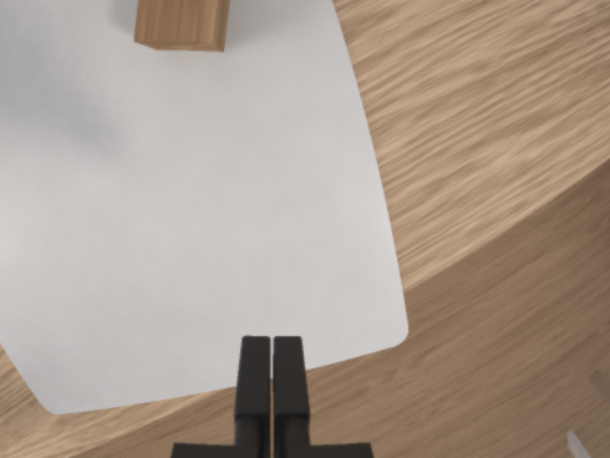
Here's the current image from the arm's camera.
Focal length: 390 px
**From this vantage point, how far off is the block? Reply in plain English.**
It's about 5.9 in away.

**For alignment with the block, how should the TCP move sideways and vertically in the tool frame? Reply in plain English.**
Correction is 1.6 in left and 4.7 in up.

